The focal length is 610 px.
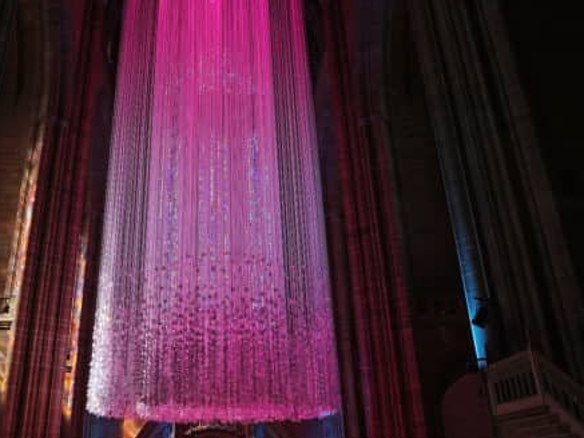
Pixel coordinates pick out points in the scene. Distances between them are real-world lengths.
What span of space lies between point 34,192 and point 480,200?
10.2 metres

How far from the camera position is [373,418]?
13.8 metres

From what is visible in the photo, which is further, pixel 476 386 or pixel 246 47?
pixel 476 386

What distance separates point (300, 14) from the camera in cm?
1248

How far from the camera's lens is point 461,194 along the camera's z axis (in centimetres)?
960

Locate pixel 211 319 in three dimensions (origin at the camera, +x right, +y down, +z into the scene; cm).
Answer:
(-124, 146, 924)

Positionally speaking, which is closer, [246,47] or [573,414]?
[573,414]

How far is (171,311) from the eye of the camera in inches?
360

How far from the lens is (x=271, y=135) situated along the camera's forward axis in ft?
35.2

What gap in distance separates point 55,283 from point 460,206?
919cm

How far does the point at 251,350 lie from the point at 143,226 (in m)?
2.75

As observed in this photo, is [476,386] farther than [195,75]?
Yes

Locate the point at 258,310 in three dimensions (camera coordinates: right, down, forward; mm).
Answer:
(-562, 1330, 9442)

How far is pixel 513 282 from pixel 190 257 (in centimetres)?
461

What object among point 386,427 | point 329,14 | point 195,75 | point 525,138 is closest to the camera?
point 525,138

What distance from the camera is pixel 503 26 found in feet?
32.1

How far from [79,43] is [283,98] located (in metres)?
7.23

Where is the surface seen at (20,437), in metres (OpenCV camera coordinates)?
(-5.53, 4.36, 12.32)

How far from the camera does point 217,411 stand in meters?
9.11

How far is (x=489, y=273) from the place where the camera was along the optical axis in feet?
30.0

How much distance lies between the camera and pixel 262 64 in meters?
11.3

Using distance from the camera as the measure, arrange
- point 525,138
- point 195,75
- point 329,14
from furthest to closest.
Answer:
point 329,14 > point 195,75 > point 525,138

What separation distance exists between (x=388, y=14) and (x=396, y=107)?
8.03ft
